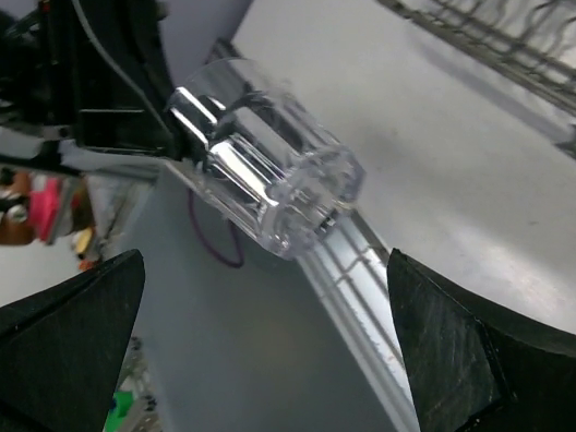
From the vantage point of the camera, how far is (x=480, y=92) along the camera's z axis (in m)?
0.384

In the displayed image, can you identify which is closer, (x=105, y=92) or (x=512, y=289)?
(x=105, y=92)

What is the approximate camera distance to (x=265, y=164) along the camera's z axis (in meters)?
0.203

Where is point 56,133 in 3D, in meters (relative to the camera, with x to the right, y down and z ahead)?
(-0.140, -0.050, 0.254)

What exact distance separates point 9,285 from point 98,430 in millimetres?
2653

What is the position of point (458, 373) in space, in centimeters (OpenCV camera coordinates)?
(3.6, 3.3, 9.0)

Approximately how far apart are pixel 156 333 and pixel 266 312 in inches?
12.59

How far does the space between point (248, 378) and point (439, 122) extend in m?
0.397

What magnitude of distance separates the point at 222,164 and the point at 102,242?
3.164 ft

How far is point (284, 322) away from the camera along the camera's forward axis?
53.4 centimetres

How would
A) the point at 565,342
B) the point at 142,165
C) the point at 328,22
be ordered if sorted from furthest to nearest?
the point at 142,165, the point at 328,22, the point at 565,342

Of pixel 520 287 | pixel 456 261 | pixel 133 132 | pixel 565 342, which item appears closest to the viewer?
pixel 565 342

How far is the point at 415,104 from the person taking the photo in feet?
1.422

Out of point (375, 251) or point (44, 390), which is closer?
point (44, 390)

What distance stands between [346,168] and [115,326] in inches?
5.10

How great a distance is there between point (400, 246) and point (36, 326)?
0.377 m

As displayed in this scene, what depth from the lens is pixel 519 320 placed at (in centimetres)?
8.7

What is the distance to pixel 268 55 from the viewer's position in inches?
25.09

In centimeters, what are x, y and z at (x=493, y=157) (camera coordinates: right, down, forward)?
(17.6, -5.0, 36.8)

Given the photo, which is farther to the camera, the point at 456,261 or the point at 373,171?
the point at 373,171

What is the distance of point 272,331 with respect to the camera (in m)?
0.548

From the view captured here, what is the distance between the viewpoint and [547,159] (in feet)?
1.103

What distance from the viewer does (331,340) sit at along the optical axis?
47.4 centimetres
